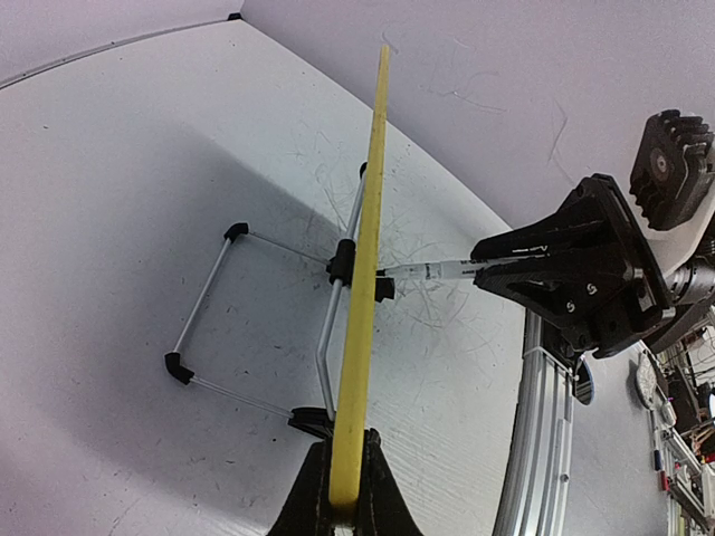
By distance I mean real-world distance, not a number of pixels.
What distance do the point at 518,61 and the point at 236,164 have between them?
0.479 metres

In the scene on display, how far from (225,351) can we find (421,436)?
19.3 cm

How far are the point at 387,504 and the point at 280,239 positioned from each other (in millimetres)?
325

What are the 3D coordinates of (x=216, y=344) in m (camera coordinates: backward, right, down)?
(-0.278, -0.102, 0.064)

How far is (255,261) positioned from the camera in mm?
341

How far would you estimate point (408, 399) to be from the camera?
34.0 cm

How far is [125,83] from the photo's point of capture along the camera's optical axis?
0.381 metres

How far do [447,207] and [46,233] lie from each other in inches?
20.74

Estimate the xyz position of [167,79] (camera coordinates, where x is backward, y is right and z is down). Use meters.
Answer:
(-0.421, -0.237, -0.237)

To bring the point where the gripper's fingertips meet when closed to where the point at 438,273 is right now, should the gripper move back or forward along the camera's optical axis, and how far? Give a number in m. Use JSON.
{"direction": "forward", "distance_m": 0.103}

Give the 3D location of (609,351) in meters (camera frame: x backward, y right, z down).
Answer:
(-0.188, 0.158, 0.054)

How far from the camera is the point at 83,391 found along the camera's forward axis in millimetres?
205

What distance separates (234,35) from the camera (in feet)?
1.883

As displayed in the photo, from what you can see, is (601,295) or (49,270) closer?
(601,295)

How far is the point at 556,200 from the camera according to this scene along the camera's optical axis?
637 mm

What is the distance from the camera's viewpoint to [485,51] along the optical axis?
0.539 m

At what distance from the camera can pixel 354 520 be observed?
62 mm

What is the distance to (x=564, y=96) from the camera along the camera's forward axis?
0.525 metres

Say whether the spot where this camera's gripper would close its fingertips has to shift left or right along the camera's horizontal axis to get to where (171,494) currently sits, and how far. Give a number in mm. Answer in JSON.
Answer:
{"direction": "left", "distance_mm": 116}

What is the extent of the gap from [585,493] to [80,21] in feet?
3.068

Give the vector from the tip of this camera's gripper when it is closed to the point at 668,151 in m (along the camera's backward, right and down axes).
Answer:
(-0.023, 0.136, -0.099)

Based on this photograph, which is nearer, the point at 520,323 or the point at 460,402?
the point at 460,402

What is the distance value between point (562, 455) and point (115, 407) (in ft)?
1.570

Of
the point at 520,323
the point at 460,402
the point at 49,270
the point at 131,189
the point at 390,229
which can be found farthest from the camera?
the point at 520,323

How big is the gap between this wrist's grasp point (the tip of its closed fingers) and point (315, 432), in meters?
0.198

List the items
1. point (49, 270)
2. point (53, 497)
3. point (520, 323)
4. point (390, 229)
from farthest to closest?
point (520, 323)
point (390, 229)
point (49, 270)
point (53, 497)

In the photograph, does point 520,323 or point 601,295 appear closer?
point 601,295
